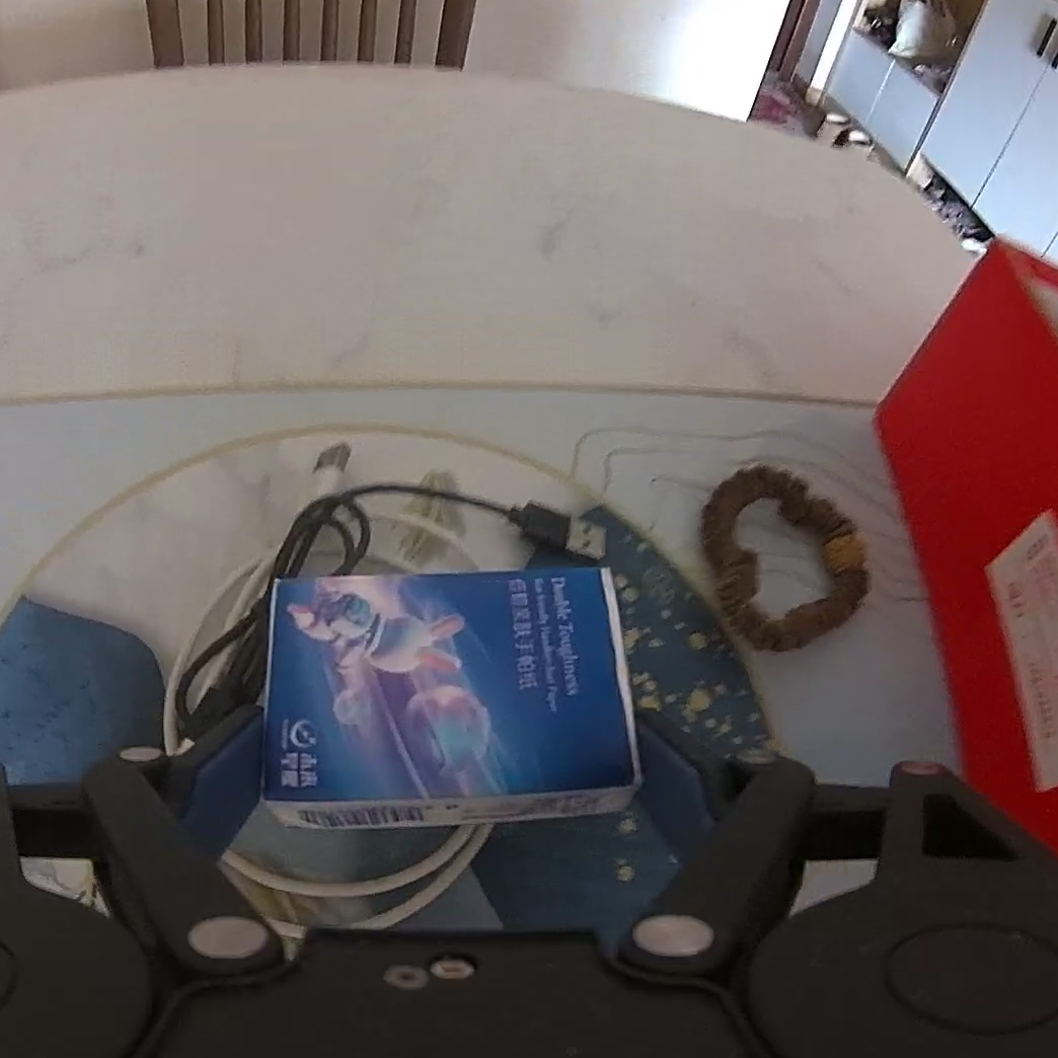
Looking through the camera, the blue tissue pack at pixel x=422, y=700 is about 13.4 cm away.
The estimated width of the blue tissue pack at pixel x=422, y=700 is 6.7 cm.
